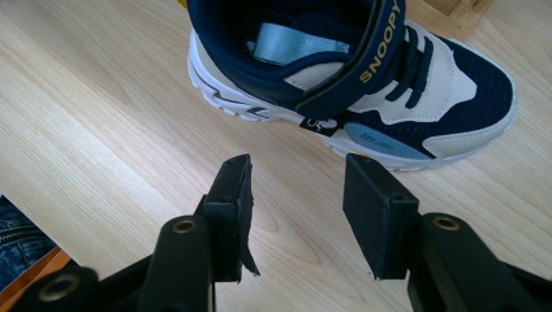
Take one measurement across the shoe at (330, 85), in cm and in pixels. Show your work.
Physical size ~ 20.5 cm
Edges: (195, 85), (513, 85)
Apparent size = 513 - 195 = 318 px
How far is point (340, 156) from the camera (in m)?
0.217
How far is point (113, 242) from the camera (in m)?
0.219
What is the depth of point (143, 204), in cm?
22.1
